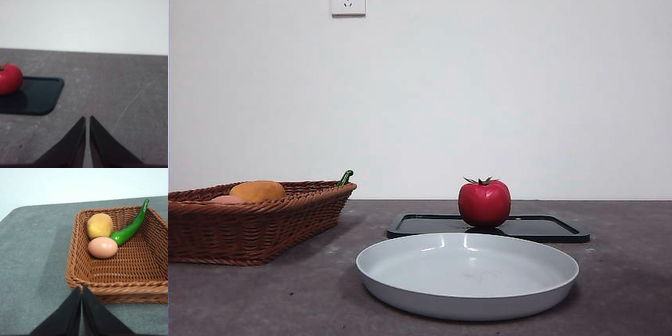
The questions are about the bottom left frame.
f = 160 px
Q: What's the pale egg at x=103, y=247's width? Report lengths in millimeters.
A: 59 millimeters
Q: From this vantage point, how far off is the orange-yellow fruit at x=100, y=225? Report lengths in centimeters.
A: 34.6 centimeters
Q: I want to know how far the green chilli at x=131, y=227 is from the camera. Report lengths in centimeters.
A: 37.2 centimeters
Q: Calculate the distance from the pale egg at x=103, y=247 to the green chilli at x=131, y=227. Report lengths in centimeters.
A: 11.1 centimeters
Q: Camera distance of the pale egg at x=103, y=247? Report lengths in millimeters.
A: 305 millimeters
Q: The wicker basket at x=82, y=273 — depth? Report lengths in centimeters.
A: 26.1 centimeters
